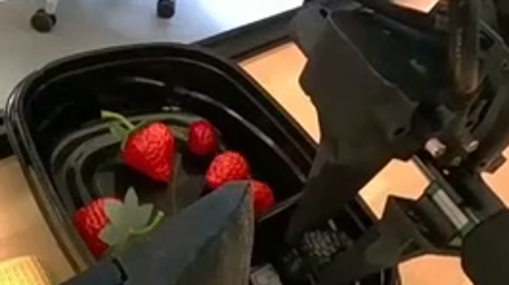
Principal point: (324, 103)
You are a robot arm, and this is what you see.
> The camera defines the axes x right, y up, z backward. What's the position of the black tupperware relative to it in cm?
[-11.7, 1.6, -39.0]
